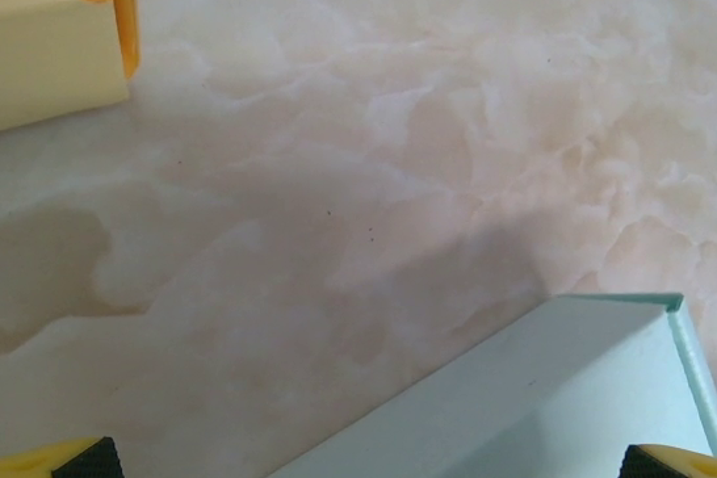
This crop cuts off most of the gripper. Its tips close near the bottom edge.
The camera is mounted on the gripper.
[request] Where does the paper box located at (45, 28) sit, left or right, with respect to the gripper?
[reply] left
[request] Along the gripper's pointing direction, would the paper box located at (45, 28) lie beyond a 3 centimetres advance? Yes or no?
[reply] No
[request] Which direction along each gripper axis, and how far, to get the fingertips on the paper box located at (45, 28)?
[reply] 4.7 centimetres to the left, 7.2 centimetres up, 1.3 centimetres forward
